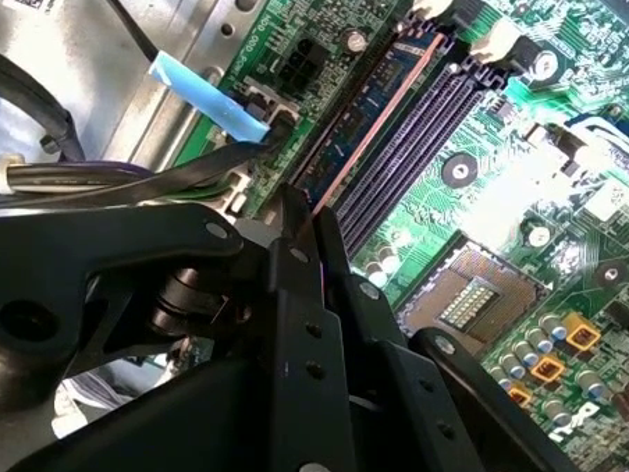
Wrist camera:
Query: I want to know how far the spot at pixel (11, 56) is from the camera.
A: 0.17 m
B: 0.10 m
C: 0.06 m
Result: A
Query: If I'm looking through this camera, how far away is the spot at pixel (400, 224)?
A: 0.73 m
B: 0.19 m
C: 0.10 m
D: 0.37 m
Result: B
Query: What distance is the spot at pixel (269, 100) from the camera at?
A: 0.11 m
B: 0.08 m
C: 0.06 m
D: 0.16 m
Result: D
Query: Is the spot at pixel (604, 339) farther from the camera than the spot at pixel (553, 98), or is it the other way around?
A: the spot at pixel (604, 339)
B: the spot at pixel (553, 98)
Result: A
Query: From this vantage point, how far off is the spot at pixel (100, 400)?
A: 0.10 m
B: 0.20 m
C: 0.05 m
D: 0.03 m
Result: B
